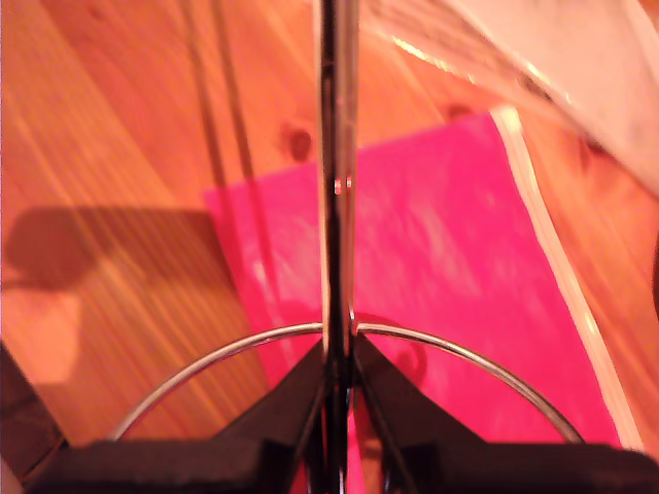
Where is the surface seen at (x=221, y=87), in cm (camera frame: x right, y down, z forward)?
(-5.5, -7.8, 22.5)

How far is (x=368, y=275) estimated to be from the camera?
0.225m

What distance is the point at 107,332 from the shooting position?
0.646ft

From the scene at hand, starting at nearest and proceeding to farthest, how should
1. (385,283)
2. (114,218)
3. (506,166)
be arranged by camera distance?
(114,218) < (385,283) < (506,166)

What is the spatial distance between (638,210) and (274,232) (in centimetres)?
21.0

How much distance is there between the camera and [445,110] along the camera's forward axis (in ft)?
0.822

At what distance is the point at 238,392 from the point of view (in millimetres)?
205

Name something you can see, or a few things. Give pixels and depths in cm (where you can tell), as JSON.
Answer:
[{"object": "stand", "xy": [338, 185]}, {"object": "pink sheet", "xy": [434, 269], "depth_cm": 23.4}]

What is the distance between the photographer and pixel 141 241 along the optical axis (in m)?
0.206

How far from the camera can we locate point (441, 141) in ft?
0.806

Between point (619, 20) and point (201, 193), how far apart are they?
0.274m

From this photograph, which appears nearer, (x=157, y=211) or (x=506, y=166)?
(x=157, y=211)

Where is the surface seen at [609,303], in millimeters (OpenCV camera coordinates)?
(149, 29, 256)

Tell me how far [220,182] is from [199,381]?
0.090 m

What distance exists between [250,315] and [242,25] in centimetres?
14.3

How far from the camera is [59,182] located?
202 millimetres

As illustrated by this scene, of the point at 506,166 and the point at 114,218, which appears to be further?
the point at 506,166

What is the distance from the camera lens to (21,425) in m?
0.185
